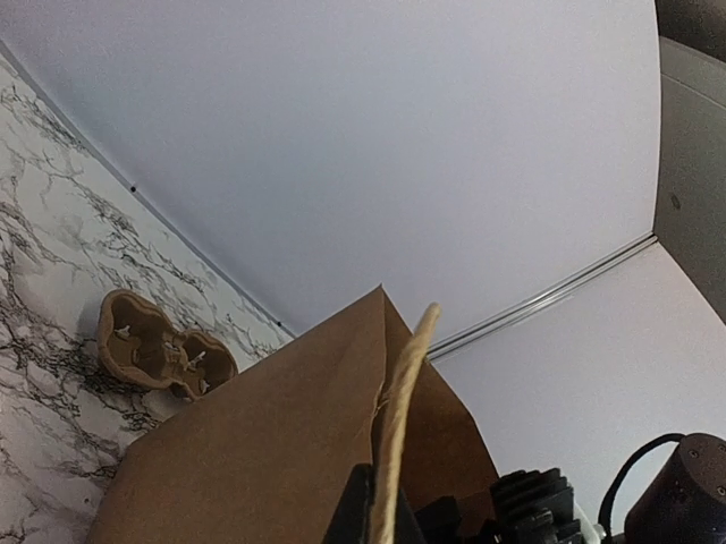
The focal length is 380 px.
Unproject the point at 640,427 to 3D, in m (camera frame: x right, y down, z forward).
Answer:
(0.587, 0.323, 0.647)

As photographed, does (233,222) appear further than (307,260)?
No

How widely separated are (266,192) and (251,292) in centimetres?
22.8

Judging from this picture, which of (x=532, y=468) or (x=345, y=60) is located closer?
(x=345, y=60)

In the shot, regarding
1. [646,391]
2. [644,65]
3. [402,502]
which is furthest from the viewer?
[646,391]

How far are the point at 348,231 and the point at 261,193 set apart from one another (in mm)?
174

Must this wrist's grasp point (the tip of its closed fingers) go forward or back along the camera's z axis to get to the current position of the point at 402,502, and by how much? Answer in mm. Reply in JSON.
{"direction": "back", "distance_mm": 21}

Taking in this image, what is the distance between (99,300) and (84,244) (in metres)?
0.075

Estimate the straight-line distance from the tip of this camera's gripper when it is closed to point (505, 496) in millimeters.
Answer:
53

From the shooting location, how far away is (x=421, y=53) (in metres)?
0.491

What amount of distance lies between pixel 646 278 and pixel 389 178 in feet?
2.449

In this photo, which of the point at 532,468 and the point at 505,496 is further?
the point at 532,468

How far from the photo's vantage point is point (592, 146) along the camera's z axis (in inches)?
25.93

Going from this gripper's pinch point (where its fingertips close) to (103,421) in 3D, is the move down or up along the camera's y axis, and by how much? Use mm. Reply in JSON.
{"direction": "down", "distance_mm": 86}

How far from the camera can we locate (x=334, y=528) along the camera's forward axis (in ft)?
0.207

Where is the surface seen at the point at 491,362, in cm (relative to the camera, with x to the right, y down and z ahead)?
(30.9, 21.0, 92.5)

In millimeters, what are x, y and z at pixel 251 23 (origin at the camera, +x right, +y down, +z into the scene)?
(-157, -338, 412)

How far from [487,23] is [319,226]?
1.440 ft

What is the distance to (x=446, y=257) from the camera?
78.6 centimetres

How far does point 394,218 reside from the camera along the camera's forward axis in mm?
689

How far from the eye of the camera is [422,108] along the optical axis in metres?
0.552

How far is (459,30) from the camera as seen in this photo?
472 mm

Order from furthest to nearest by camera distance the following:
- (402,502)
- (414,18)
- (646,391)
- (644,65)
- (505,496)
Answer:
(646,391), (644,65), (414,18), (505,496), (402,502)

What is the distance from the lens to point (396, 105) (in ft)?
1.777

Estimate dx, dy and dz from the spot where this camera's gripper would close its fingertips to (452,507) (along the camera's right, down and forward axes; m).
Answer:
(0.044, 0.071, 0.088)

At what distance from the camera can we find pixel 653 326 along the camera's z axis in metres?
0.756

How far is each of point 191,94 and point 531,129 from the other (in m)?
0.564
